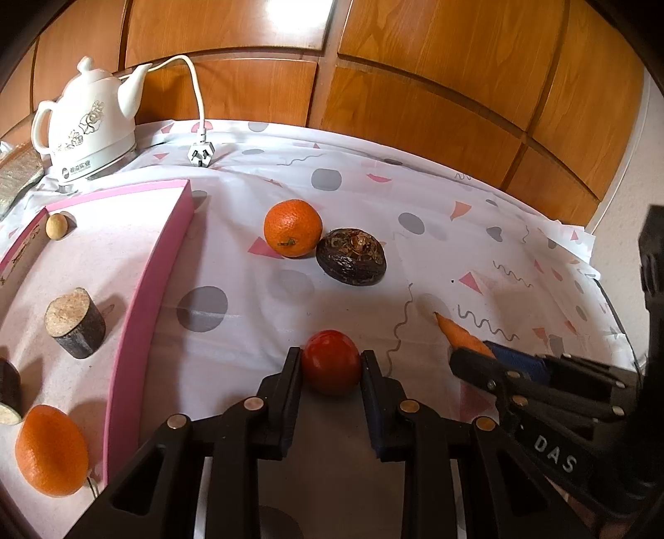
The distance from the pink tray at (145, 290) to the red tomato at (330, 362) is 9.3 centimetres.
The red tomato at (330, 362) is approximately 2.5 centimetres in width.
